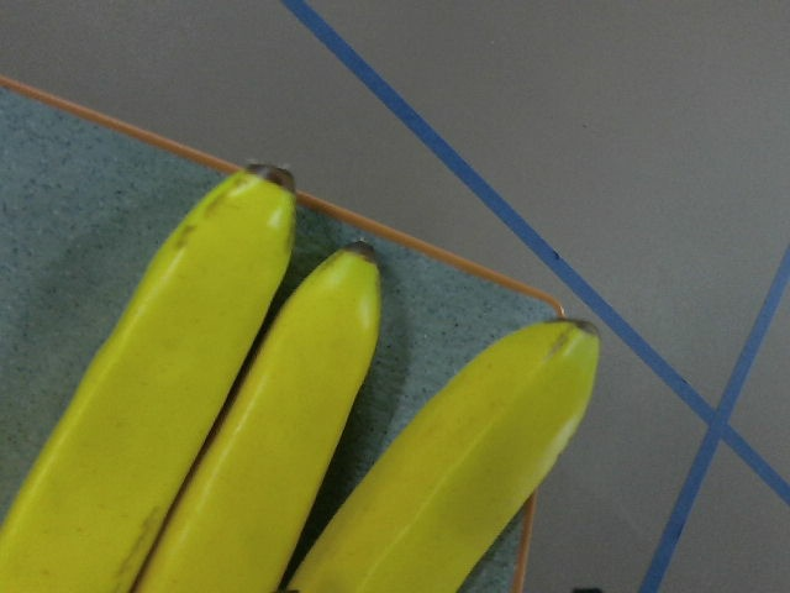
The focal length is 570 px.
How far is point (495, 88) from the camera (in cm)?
31.1
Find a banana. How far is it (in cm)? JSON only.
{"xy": [105, 478], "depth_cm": 14.2}
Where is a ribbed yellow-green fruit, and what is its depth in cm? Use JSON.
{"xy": [231, 531], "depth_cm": 14.9}
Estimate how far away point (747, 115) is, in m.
0.390
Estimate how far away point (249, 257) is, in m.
0.164
